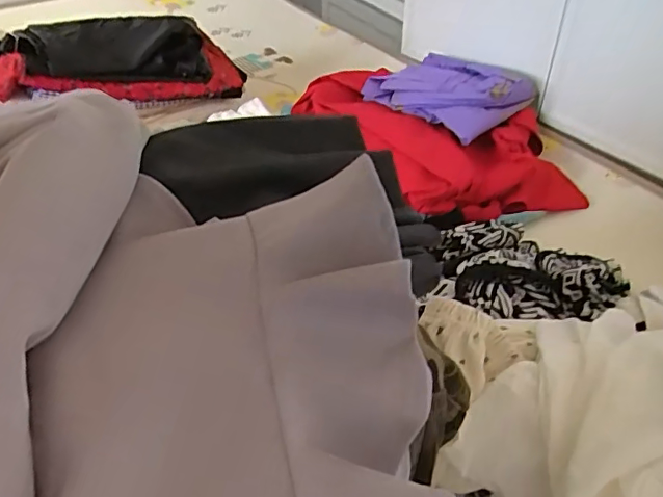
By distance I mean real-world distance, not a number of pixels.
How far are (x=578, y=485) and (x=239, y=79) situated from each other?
1.002 metres

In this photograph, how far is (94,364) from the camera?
24.5cm

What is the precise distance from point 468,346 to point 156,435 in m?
0.299

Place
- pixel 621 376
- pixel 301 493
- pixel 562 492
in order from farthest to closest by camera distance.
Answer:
pixel 621 376
pixel 562 492
pixel 301 493

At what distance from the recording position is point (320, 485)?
220 mm

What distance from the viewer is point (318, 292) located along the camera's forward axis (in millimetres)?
252

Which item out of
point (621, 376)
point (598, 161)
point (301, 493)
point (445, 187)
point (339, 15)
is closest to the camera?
point (301, 493)

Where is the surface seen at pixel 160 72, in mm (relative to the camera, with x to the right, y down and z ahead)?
(-325, -335, 1098)

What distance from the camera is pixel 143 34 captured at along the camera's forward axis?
112.5cm

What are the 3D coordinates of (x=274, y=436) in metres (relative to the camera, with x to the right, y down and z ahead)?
(-0.022, 0.075, 0.229)

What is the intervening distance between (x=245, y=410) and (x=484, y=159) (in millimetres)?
791

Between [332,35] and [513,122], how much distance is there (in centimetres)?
72.7

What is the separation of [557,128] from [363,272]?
87.4 centimetres

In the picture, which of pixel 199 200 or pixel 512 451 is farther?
pixel 512 451

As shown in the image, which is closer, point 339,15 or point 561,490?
point 561,490

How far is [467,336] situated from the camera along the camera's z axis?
1.561ft

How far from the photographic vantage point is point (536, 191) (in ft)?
2.991

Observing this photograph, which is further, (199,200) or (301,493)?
(199,200)

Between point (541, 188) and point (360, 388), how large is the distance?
76.4 centimetres

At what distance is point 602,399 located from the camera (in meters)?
0.410

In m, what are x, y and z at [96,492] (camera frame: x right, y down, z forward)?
(-0.088, 0.092, 0.217)

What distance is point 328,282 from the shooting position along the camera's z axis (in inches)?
9.90

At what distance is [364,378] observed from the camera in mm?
240
